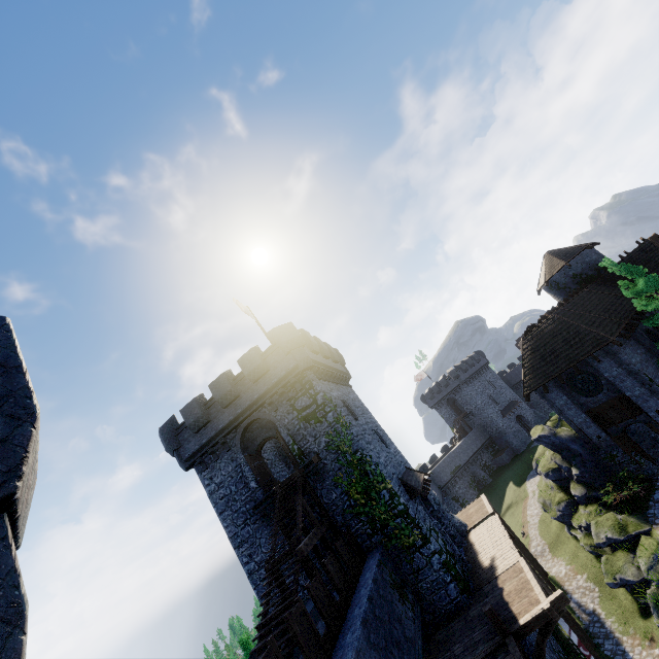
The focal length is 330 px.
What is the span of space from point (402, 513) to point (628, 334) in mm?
18828

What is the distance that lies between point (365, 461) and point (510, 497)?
35.0 metres

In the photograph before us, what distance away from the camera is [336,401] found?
20.8m

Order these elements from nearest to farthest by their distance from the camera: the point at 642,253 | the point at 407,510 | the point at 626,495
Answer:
the point at 407,510, the point at 626,495, the point at 642,253

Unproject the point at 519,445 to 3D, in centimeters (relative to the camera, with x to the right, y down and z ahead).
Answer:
(3155, 1924, 5472)

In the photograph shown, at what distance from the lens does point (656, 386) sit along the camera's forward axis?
62.0 ft

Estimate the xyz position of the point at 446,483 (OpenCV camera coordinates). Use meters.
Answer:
(17.80, 23.45, 50.19)

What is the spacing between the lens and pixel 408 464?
2541cm

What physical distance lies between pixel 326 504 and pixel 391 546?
12.7 feet

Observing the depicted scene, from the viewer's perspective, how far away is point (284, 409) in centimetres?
2020

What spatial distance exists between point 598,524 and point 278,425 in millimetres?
19724

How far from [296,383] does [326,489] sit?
6208 mm

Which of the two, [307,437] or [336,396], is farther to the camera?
[336,396]

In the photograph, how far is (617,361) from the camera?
1994 centimetres

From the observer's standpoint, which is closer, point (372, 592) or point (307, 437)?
point (372, 592)

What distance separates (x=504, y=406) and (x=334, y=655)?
6009 cm

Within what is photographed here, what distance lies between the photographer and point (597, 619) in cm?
1783

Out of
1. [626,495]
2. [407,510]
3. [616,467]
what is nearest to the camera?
[407,510]

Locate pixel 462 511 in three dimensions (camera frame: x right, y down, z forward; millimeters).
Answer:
(10958, 14935, 27078)

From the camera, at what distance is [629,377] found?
19.5m

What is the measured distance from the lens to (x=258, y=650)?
1043cm

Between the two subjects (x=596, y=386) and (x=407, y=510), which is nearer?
(x=407, y=510)

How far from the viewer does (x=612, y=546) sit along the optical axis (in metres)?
18.5
